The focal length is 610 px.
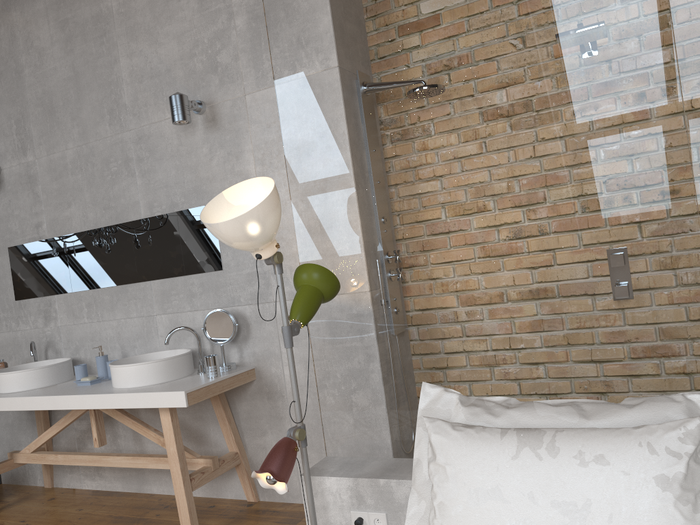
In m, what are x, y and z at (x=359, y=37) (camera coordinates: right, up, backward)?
(0.03, 0.84, -2.27)

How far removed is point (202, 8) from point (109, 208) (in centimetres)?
134

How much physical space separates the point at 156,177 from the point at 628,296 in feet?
8.88

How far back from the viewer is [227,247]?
340cm

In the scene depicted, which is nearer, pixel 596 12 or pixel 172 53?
pixel 596 12

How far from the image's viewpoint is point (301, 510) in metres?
3.18

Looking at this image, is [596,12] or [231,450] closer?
[596,12]

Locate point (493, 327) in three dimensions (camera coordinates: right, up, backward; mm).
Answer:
(502, -228, -2115)

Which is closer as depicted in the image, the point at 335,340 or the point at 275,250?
the point at 275,250

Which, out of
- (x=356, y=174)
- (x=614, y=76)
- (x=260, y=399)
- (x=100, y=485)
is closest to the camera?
(x=614, y=76)

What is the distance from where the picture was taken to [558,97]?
1970mm

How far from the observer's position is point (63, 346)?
406 centimetres

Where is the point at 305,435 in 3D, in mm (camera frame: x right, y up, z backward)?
(-151, -583, -2038)

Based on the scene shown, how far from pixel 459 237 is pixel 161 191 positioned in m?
2.10

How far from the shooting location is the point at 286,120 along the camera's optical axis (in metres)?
2.44

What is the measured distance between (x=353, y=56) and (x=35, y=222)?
2.85 metres

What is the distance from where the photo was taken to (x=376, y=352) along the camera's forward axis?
232 cm

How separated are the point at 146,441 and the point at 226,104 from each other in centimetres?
212

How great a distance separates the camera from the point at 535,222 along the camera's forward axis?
2.03 metres

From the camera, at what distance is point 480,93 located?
2.08 meters

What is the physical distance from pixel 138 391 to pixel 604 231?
90.4 inches

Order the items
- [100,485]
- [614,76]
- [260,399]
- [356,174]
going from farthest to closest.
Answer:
[100,485], [260,399], [356,174], [614,76]

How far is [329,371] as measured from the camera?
2.42m
